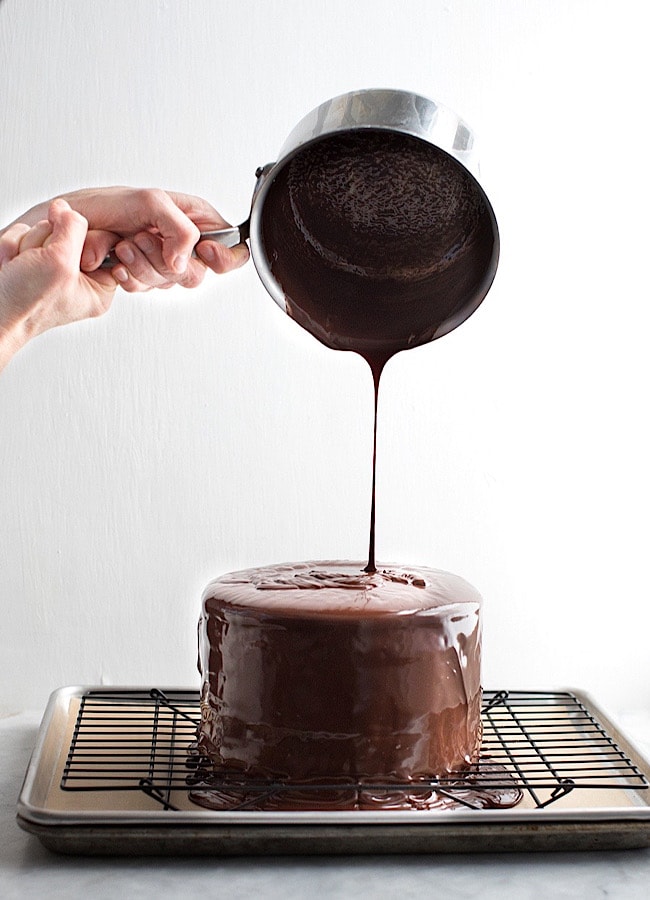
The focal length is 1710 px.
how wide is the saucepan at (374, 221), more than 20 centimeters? Nope.
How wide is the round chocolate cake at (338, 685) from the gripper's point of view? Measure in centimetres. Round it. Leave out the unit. 17
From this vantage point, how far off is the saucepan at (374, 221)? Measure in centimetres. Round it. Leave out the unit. 105
